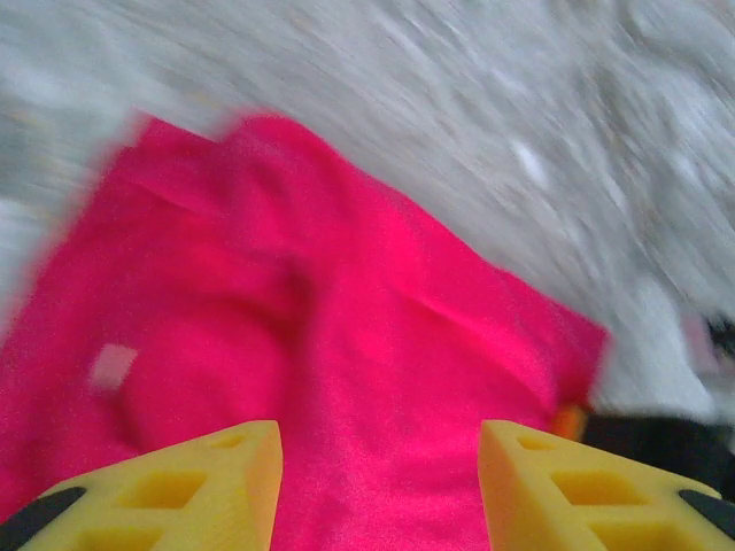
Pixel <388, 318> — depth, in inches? 9 inches
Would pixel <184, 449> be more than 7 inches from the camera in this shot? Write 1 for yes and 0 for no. 0
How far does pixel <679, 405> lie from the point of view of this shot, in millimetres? 362 millimetres
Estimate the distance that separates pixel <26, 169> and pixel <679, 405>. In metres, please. 0.45 metres
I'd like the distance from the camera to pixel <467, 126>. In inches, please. 10 inches
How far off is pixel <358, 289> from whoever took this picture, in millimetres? 234 millimetres
